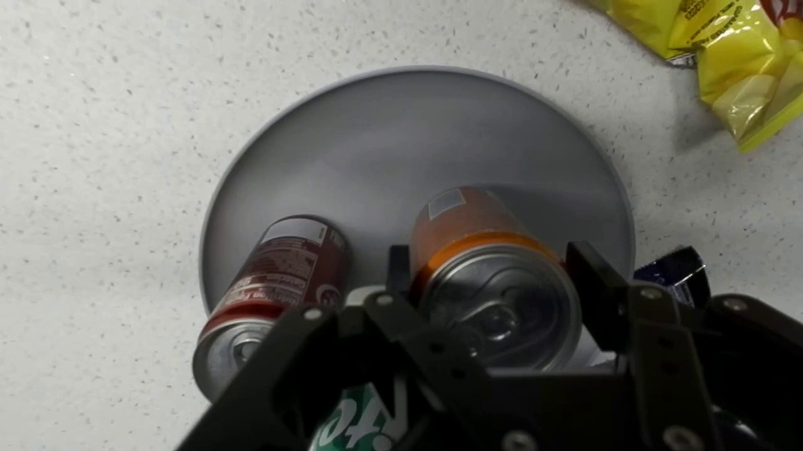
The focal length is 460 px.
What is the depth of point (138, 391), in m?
0.325
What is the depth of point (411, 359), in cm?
9.3
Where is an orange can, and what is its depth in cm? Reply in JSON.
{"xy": [494, 292], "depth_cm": 15.2}
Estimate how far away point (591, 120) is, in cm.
25.9
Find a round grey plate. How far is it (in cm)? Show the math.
Location: (408, 132)
Edges: (213, 196), (611, 165)
Span in pixels = sqrt((611 - 213)^2 + (196 - 165)^2) = 399 px
True span: about 22.7 cm
Depth = focal length * true span / span in pixels = 460 * 22.7 / 399 = 26.2 cm
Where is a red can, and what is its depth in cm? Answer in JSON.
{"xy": [293, 273], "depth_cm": 21.4}
